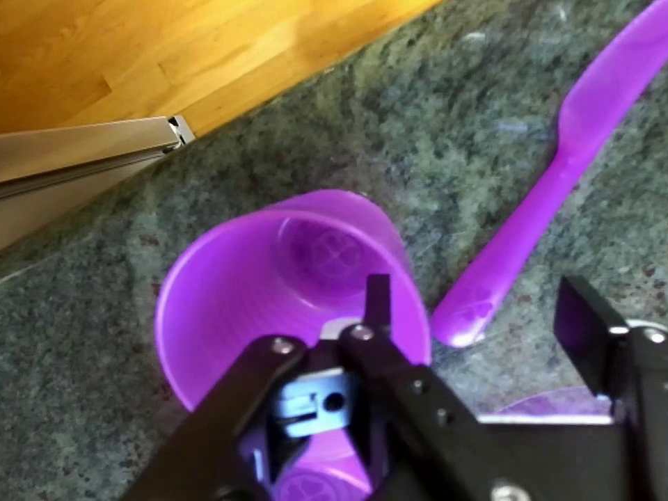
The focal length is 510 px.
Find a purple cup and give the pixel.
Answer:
(246, 284)

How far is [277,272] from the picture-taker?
0.709 feet

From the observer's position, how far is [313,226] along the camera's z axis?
218 mm

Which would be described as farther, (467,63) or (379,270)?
(379,270)

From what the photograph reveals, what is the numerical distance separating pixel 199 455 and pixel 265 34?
112.6 centimetres

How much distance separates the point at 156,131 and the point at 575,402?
96.2 cm

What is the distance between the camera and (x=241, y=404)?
0.098 m

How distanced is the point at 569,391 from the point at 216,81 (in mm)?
1074

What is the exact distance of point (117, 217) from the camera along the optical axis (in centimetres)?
23.4

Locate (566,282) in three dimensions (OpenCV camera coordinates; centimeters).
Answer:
(7.3, 1.0, 15.4)

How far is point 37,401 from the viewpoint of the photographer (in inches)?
10.65

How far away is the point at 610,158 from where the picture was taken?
0.193m

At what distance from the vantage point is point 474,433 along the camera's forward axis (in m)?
0.079

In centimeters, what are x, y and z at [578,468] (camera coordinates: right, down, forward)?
(4.0, 3.6, 8.1)

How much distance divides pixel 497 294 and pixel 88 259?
18.3 centimetres

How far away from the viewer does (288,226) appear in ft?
0.720

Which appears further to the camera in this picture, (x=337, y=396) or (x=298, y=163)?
(x=298, y=163)
